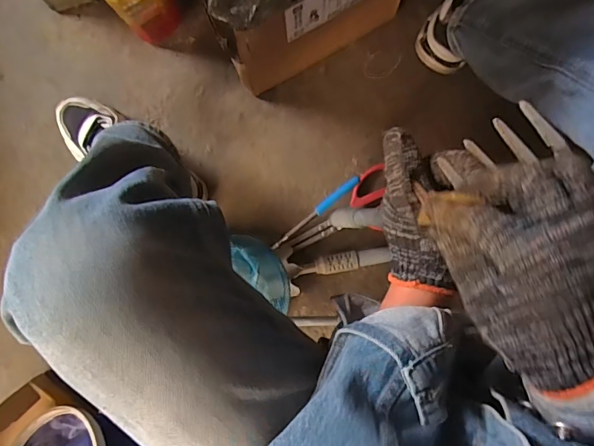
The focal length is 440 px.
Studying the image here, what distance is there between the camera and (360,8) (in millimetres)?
671

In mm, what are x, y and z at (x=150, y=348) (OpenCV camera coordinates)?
(-90, 76, 260)

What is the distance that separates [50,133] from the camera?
0.72m

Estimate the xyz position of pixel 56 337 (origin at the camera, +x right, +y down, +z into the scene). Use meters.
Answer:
(-0.140, 0.067, 0.245)

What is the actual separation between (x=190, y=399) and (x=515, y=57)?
55.0 cm

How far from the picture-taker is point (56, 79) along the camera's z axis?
71.8 centimetres

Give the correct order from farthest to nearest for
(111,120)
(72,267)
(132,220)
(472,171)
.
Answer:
(111,120) > (472,171) > (132,220) > (72,267)

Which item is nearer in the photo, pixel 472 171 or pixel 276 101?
pixel 472 171

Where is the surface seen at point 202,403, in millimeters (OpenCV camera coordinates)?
(-63, 119, 279)

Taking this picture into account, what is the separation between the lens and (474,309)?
272mm

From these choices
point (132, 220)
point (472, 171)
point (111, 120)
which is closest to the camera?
point (132, 220)

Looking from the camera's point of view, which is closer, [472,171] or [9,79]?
[472,171]

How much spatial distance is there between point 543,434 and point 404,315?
0.11 m

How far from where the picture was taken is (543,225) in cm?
24.5

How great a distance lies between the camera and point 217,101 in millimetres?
724

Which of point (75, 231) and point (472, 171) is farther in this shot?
point (472, 171)

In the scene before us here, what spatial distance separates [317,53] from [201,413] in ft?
1.93

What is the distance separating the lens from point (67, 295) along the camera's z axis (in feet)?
0.80

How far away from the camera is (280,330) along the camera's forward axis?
1.155 ft

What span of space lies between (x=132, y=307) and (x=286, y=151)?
50.6cm

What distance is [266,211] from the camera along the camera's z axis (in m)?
0.71

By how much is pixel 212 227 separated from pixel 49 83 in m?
0.57

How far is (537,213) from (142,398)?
0.840ft
